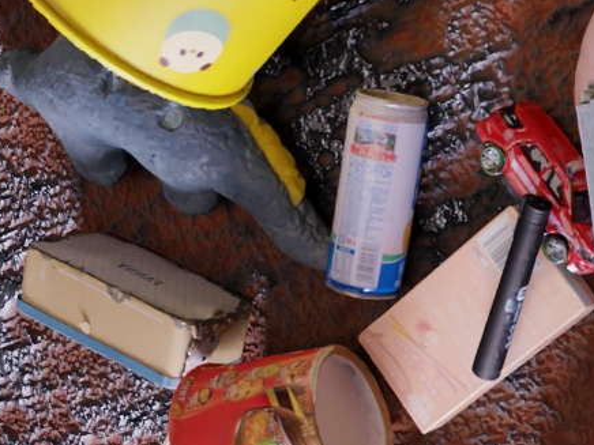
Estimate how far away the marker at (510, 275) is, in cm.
78.1
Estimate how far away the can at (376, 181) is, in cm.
84.2
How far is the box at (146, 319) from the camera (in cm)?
94.2
